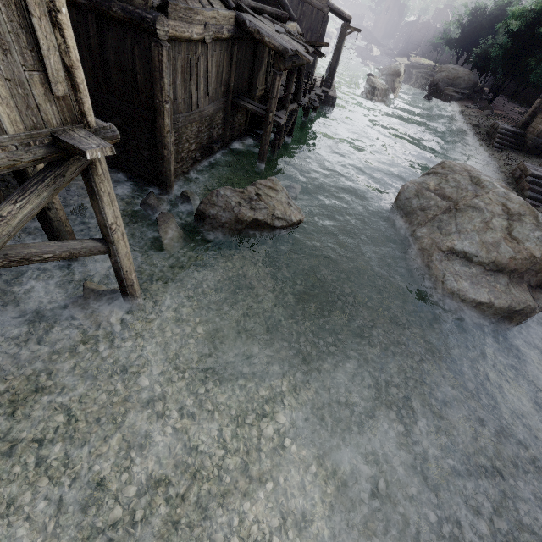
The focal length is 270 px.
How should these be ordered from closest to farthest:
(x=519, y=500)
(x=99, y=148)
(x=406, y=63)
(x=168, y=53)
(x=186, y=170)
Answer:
1. (x=99, y=148)
2. (x=519, y=500)
3. (x=168, y=53)
4. (x=186, y=170)
5. (x=406, y=63)

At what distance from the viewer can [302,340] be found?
7.96m

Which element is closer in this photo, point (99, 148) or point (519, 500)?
point (99, 148)

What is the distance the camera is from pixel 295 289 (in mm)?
9352

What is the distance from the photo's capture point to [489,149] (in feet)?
84.7

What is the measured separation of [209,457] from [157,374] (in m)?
2.15

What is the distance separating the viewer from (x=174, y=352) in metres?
6.83

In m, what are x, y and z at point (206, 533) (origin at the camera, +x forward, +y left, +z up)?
(4.78, 1.14, -4.62)

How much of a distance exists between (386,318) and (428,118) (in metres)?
34.8

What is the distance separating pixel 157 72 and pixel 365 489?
1197 cm

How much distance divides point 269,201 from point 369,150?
1551 cm

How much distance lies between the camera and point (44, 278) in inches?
282

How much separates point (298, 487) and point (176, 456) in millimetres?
2556

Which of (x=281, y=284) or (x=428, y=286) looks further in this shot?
(x=428, y=286)

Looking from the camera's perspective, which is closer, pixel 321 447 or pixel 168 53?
pixel 321 447

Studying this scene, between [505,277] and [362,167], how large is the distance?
11.8 m

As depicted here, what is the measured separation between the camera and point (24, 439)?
5031 mm

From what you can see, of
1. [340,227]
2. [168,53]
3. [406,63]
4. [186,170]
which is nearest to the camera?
[168,53]

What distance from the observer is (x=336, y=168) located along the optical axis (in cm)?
1738

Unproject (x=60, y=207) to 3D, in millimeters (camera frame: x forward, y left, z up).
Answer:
(6598, 5123, 1557)

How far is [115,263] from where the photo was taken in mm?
6078

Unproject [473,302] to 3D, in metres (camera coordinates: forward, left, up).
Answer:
(9.38, -7.02, -1.10)

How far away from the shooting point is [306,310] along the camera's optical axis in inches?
348
